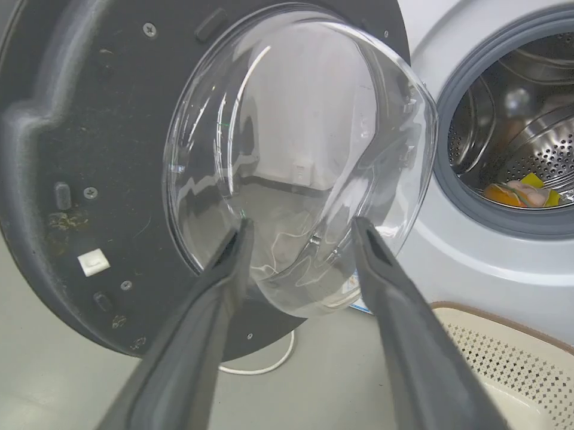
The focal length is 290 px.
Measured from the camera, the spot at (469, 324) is 555 mm away.
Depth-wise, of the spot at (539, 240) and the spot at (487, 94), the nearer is the spot at (539, 240).
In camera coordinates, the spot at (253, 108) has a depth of 229 mm.
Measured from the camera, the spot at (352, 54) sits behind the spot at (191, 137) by 41 mm.
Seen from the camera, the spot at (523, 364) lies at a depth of 515 mm.
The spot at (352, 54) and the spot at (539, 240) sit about 460 mm from each other.
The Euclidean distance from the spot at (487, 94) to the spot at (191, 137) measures 786 mm.
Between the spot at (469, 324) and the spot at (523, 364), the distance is 115 mm.
